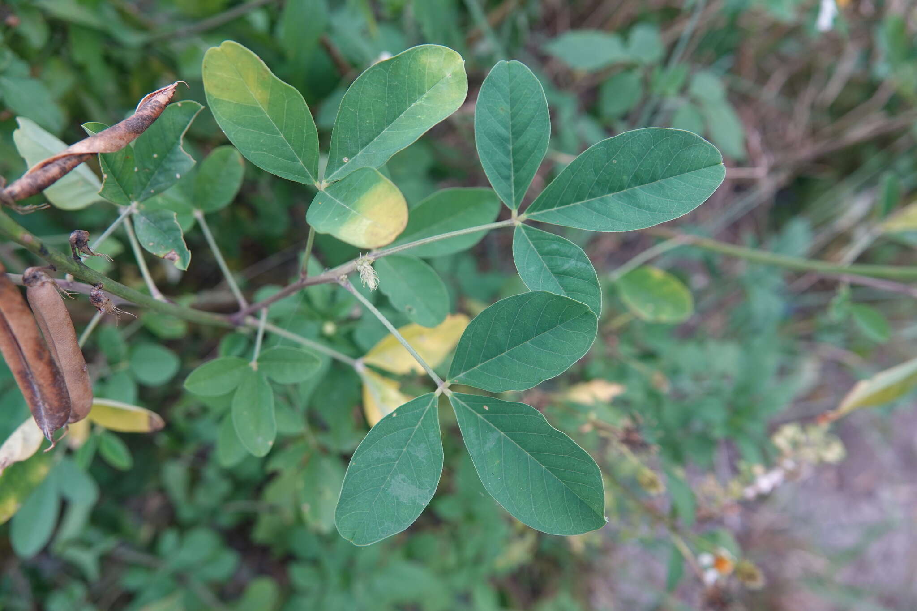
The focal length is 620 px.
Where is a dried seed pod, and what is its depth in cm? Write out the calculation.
Location: (61, 339)
Opposite edges: (33, 267), (86, 412)
Span in pixels = √((86 − 33)² + (412 − 267)²) = 154 px
Real span ≈ 4.0 cm
Depth = focal length × real span ÷ span in pixels = 620 × 4.0 ÷ 154 = 16.1 cm
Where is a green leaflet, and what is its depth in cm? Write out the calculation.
Location: (632, 182)
Opposite edges: (525, 211), (722, 159)
Span in pixels = √((722 − 525)² + (211 − 159)²) = 204 px
Real span ≈ 6.0 cm
Depth = focal length × real span ÷ span in pixels = 620 × 6.0 ÷ 204 = 18.2 cm
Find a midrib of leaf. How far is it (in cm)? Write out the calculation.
Location: (623, 190)
Opposite edges: (529, 214), (722, 163)
Span in pixels = √((722 − 529)² + (214 − 163)²) = 200 px
Real span ≈ 6.0 cm
Depth = focal length × real span ÷ span in pixels = 620 × 6.0 ÷ 200 = 18.6 cm
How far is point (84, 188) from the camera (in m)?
0.223
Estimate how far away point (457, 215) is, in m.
0.228
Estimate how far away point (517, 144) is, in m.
0.191
